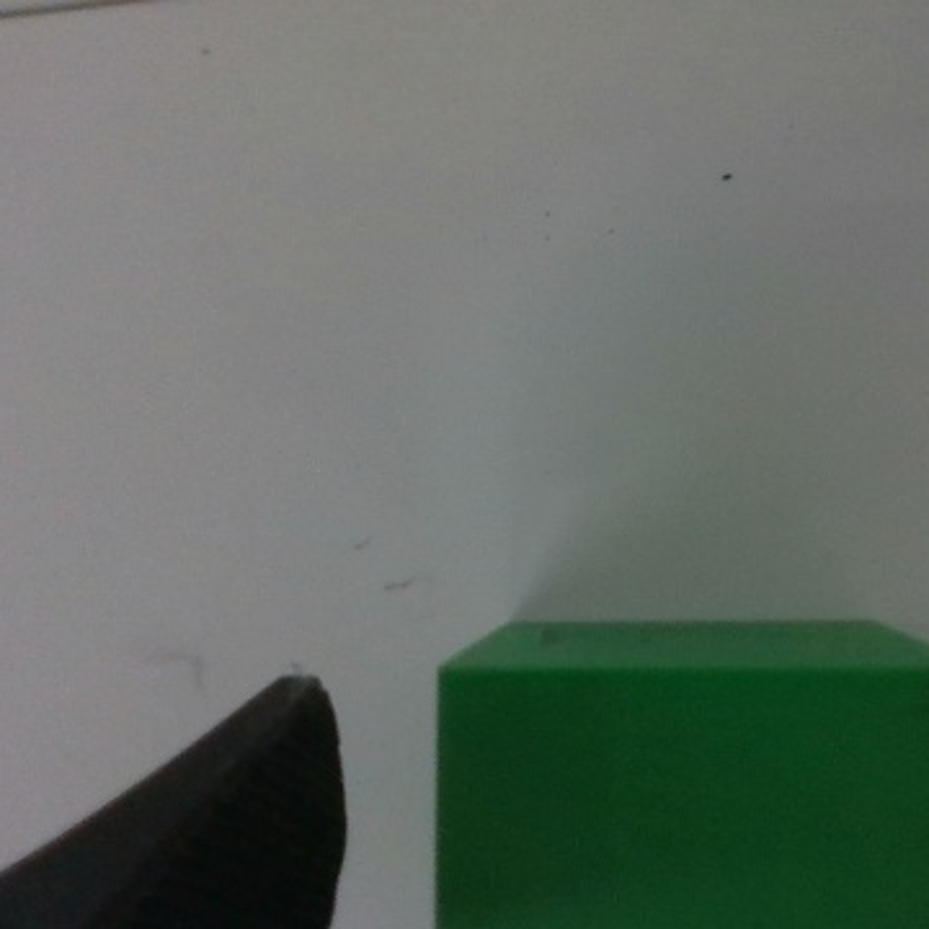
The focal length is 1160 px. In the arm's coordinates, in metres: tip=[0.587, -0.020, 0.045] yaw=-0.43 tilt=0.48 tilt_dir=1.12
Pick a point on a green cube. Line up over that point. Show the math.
Green cube: pixel (710, 772)
Going straight down, the gripper lands at: (686, 784)
Gap right in the image ≈ 0.002 m
Gap up in the image ≈ 0.001 m
Image right, in the arm's axes = (cos(yaw), sin(yaw)) = (cos(-0.43), sin(-0.43)) = (0.909, -0.417)
Image up, in the arm's axes = (-sin(yaw), cos(yaw)) = (0.417, 0.909)
Move = gap right · image right + gap up · image up = 0.002 · (0.909, -0.417) + 0.001 · (0.417, 0.909) = (0.002, 0.000) m
Goal = tip + move = (0.587, -0.020) + (0.002, 0.000) = (0.589, -0.020) m
Distance to move = √(0.002² + 0.000²) = 0.002 m
Lined up to begin with (within 0.02 m)? 0.002 < 0.02, so yes
